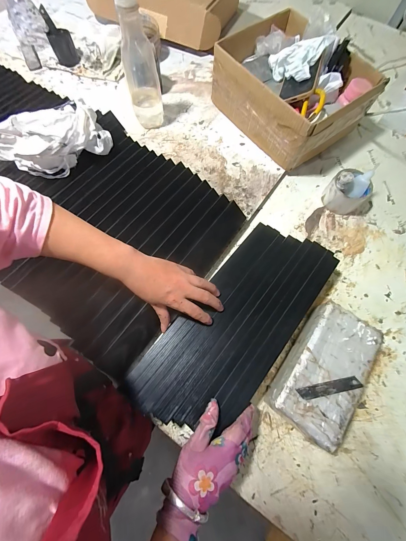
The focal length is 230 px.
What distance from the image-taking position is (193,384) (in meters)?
0.355

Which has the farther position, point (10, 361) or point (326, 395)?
point (326, 395)

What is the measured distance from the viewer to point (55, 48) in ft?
2.204

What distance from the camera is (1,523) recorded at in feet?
0.486

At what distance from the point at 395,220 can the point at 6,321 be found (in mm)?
743

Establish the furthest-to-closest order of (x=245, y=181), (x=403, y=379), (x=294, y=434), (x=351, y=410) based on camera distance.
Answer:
(x=245, y=181)
(x=403, y=379)
(x=294, y=434)
(x=351, y=410)

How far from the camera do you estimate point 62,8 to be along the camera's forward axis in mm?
820

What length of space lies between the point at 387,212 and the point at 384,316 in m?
0.262

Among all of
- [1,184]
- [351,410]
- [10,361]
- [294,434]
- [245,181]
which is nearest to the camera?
[10,361]

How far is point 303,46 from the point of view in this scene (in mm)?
482

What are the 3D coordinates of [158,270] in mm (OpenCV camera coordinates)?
(-69, 0, 346)

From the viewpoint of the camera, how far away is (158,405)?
34.1 centimetres

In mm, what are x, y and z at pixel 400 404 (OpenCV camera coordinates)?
(352, 238, 403)

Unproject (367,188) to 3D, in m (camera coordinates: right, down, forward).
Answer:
(0.369, -0.184, 0.507)

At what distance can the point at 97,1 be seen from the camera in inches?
30.76

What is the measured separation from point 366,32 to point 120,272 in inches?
46.83

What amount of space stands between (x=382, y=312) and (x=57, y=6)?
1438mm

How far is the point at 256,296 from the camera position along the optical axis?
0.408 meters

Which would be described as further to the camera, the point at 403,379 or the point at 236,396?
the point at 403,379

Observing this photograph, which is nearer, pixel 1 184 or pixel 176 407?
pixel 1 184

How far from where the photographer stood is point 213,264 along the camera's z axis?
466 millimetres

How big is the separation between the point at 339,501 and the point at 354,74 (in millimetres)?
855

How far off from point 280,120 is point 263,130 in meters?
0.062
